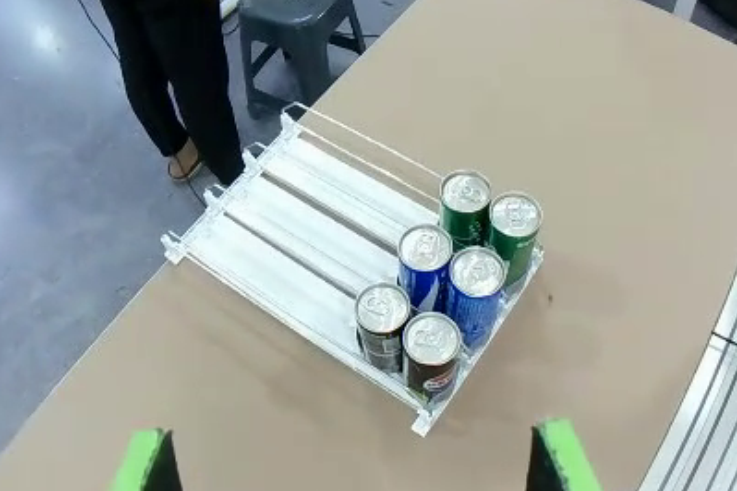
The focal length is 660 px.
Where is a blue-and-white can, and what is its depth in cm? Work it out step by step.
Pixel: (423, 248)
Opposite edges: (399, 268), (447, 268)
Size in the image = 447 - 399 = 48 px
True size: about 4.4 cm
Depth = focal length * true size / size in the image = 660 * 4.4 / 48 = 60.5 cm
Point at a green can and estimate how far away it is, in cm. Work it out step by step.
Pixel: (514, 215)
Opposite edges: (488, 238), (536, 241)
Size in the image = sqrt((536 - 488)^2 + (241 - 238)^2) = 48 px
True size: about 4.7 cm
Depth = focal length * true size / size in the image = 660 * 4.7 / 48 = 64.6 cm
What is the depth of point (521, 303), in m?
0.730
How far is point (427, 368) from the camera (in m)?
0.581
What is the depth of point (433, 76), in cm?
91.6
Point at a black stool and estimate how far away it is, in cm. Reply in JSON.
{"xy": [292, 11], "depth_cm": 172.3}
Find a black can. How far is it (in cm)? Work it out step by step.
Pixel: (433, 344)
Opposite edges: (405, 357), (459, 357)
Size in the image = 459 - 405 = 54 px
True size: about 4.8 cm
Depth = focal length * true size / size in the image = 660 * 4.8 / 54 = 58.7 cm
